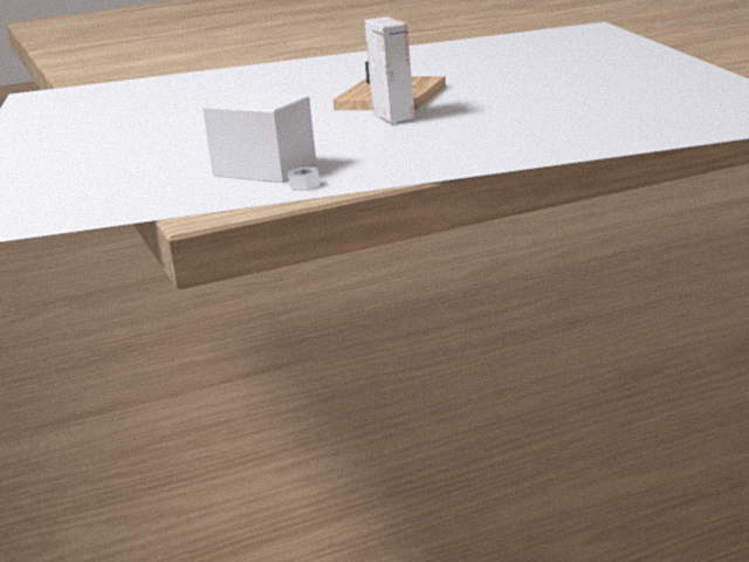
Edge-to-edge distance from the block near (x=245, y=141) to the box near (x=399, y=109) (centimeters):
9
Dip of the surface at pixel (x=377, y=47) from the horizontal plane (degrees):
90
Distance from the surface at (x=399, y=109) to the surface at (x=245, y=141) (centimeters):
13
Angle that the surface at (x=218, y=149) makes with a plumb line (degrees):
0
